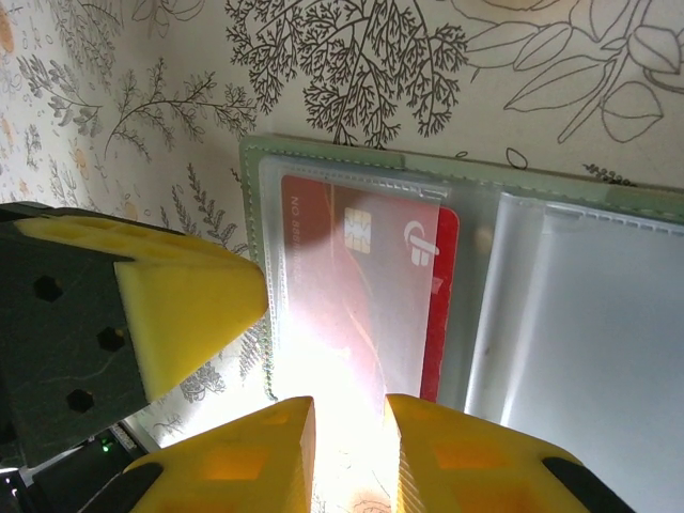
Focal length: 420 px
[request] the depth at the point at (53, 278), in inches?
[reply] 3.6 inches.
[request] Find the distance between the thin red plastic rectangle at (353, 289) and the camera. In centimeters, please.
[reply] 11.5 centimeters.
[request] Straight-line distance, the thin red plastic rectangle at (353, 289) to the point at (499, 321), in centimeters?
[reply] 4.0 centimeters.
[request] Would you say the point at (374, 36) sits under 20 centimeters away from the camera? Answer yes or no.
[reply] Yes.
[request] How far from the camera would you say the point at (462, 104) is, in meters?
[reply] 0.090 meters.
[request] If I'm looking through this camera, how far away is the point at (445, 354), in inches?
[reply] 4.0 inches.
